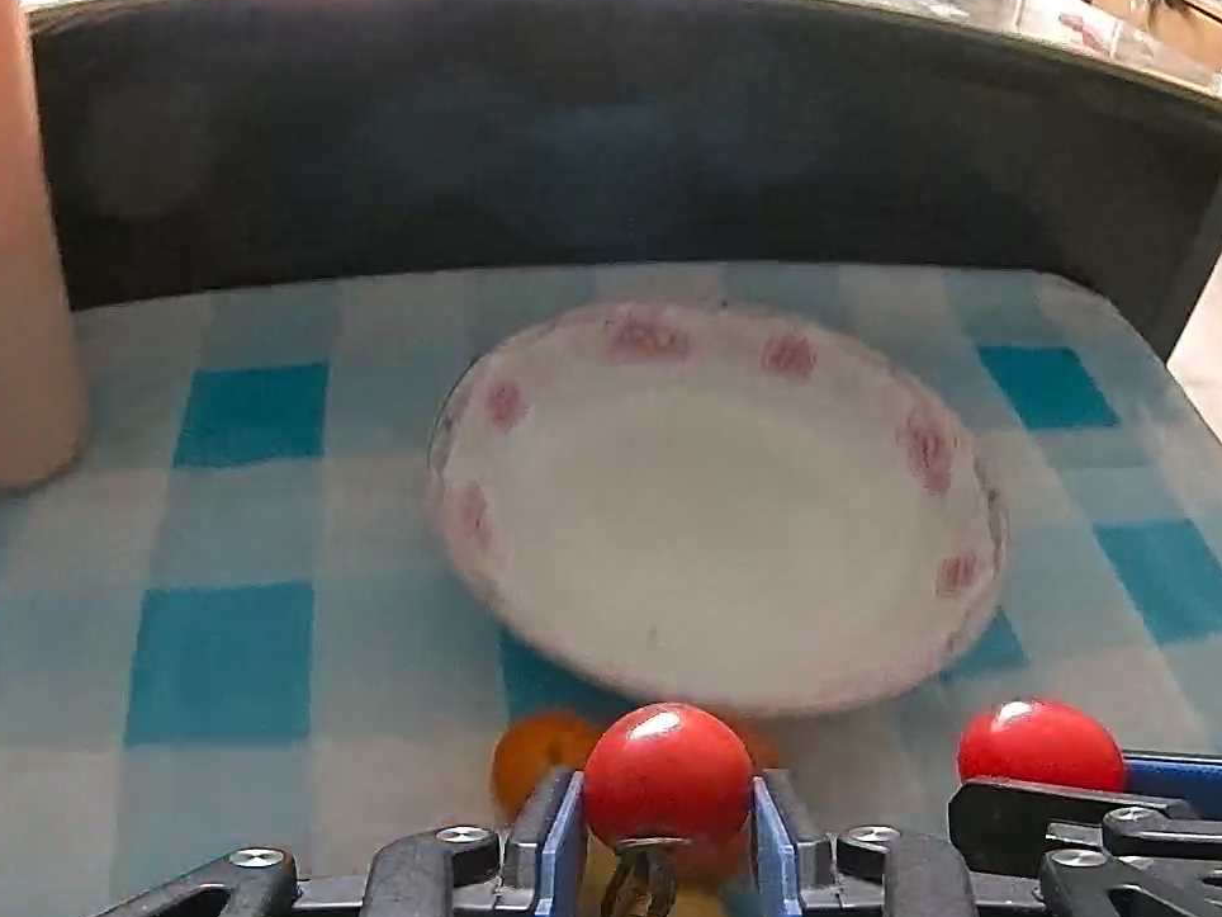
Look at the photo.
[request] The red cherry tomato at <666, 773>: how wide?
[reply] 2.6 centimetres
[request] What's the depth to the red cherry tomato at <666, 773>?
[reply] 14.1 centimetres
